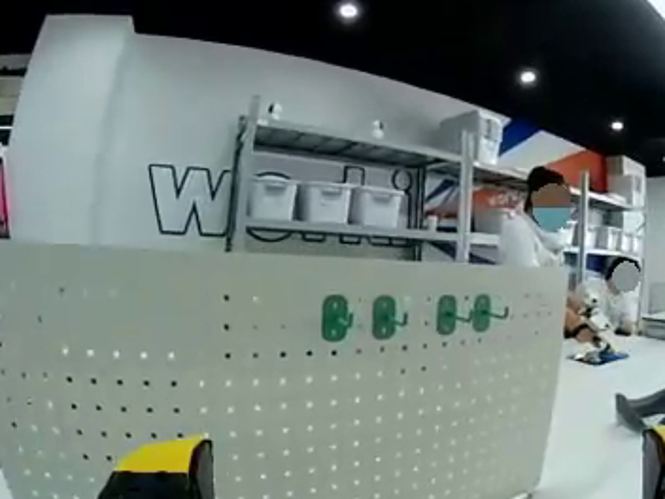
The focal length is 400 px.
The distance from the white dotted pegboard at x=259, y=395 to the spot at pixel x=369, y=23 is 10.0 feet.
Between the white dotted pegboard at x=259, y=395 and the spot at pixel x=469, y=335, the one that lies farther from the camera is the spot at pixel x=469, y=335.
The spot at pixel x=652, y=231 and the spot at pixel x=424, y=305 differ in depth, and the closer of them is the spot at pixel x=424, y=305.
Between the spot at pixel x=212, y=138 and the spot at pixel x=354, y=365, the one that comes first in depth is the spot at pixel x=354, y=365.
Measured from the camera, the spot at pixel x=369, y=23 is 9.0 feet away.
